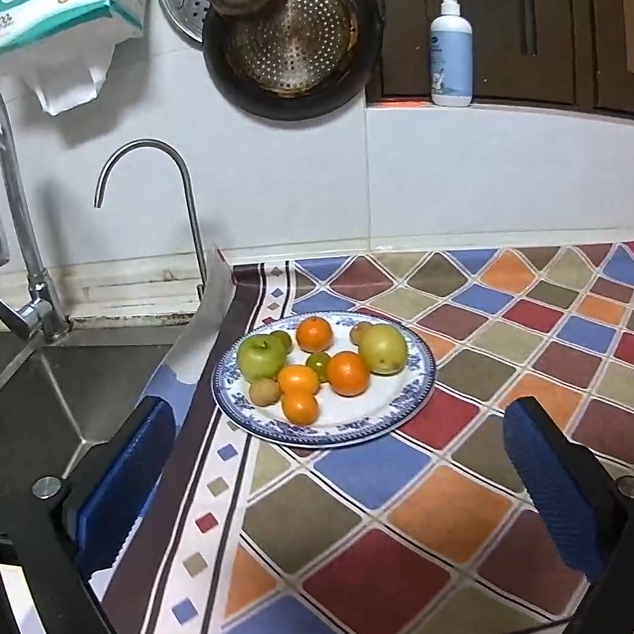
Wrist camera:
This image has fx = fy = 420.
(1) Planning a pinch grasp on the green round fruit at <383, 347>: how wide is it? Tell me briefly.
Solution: My estimate is 1.7 inches.
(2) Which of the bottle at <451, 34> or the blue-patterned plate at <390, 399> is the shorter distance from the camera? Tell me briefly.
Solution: The blue-patterned plate is in front.
